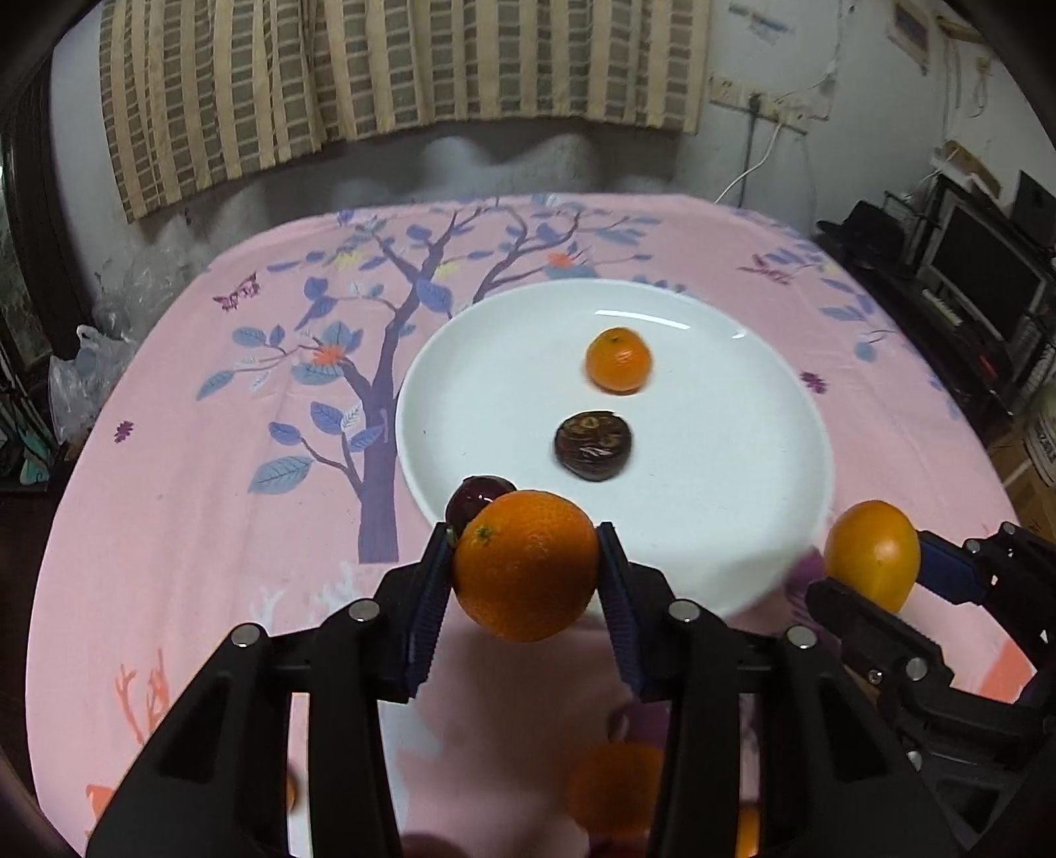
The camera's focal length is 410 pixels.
1. If paint floods the photo upward from the bottom, does the small mandarin seen at (619, 360) stay clear of it longer than the large orange seen at (527, 573)?
yes
2. If the robot kept only the left half of the image, would the part of the pink cloth seen at (198, 462) still be visible?
yes
3. Would the pink cloth seen at (198, 462) be left of centre in a horizontally flipped copy of this image?
no
